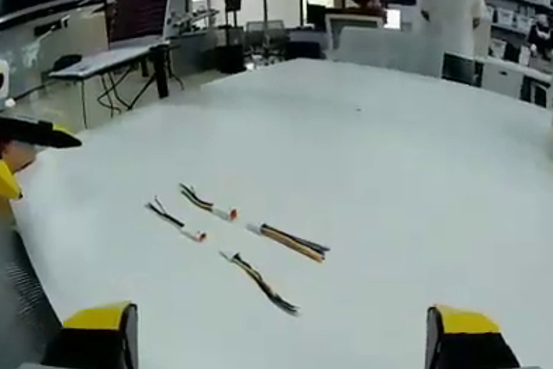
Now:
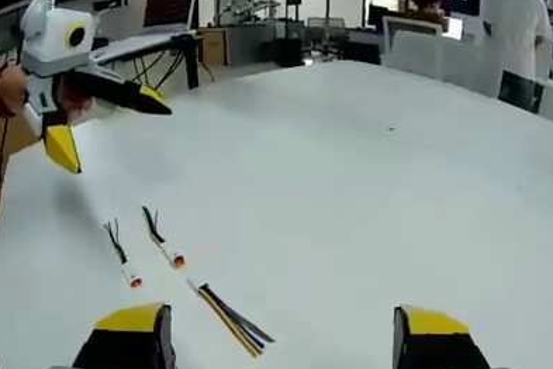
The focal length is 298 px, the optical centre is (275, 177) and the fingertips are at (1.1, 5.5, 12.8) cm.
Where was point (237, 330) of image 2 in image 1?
[299, 247]
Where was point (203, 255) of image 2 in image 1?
[249, 208]
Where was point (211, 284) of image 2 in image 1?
[265, 225]
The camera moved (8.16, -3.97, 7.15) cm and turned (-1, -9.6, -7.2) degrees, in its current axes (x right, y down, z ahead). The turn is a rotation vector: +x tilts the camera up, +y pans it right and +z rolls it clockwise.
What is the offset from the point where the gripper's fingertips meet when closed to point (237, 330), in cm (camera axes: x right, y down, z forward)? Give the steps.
Match in image 1: (299, 247)
Lens distortion: noticeable, but triangulation still works here
Without the rotation = (299, 247) rotated by (1, 9.6, 7.2) degrees = (341, 249)
Disparity in x = 341 - 237 = 104 px
Pixels from centre = 341 - 275 = 66 px
Depth = (focal length * move right - pixels from centre * move ahead) / disparity = (298 * 8.16 - 66 * 7.15) / 104 = (2431.68 - 471.9) / 104 = 1959.78 / 104 = 18.8 cm
Right of the camera ~ -2.7 cm
Down from the camera ~ 10.7 cm
From the fingertips = (right, down, depth) - fingertips = (-2.7, 10.7, 18.8) - (1.1, 5.5, 12.8) = (-3.8, 5.2, 6.0) cm
Would closing now pinch that exact spot? no
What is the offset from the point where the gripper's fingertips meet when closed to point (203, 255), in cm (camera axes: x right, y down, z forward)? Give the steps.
Match in image 1: (249, 208)
Lens distortion: small
Without the rotation = (249, 208) rotated by (1, 9.6, 7.2) degrees = (296, 202)
Disparity in x = 296 - 203 = 93 px
Pixels from centre = 296 - 275 = 21 px
Depth = (focal length * move right - pixels from centre * move ahead) / disparity = (298 * 8.16 - 21 * 7.15) / 93 = (2431.68 - 150.15) / 93 = 2281.53 / 93 = 24.5 cm
Right of the camera ~ -6.2 cm
Down from the camera ~ 6.7 cm
From the fingertips = (right, down, depth) - fingertips = (-6.2, 6.7, 24.5) - (1.1, 5.5, 12.8) = (-7.3, 1.2, 11.7) cm
Would closing now pinch that exact spot? no
